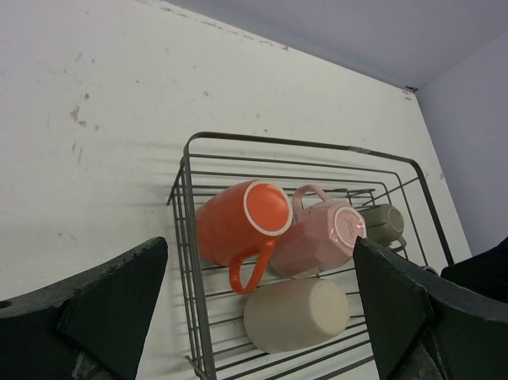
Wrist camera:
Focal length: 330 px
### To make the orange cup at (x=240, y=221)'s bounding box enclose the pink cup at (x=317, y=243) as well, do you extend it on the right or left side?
right

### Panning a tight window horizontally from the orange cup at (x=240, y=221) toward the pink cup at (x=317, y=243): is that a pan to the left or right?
right

